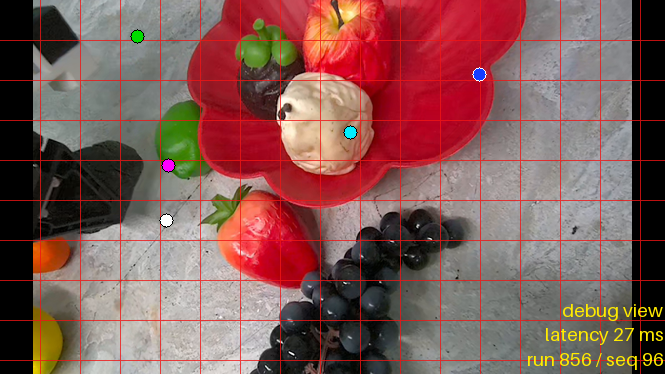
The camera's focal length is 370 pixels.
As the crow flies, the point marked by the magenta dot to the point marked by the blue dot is 243 mm.
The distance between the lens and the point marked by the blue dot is 254 mm.
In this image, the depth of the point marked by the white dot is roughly 330 mm.
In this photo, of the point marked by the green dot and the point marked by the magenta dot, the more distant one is the point marked by the green dot.
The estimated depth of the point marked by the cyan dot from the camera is 253 mm.
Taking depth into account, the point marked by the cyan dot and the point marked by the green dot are 344 mm apart.
